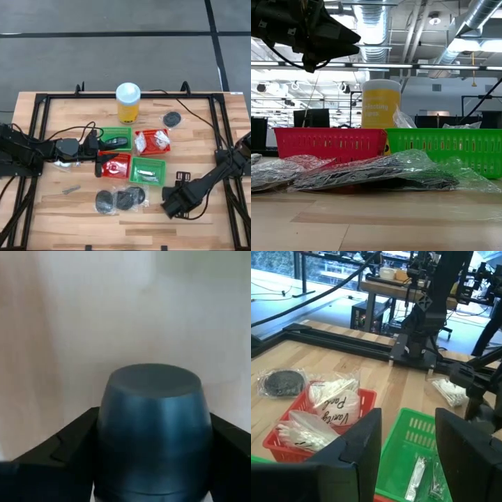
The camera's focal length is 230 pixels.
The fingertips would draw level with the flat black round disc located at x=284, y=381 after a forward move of 32.3 cm.
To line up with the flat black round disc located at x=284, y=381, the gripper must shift left.
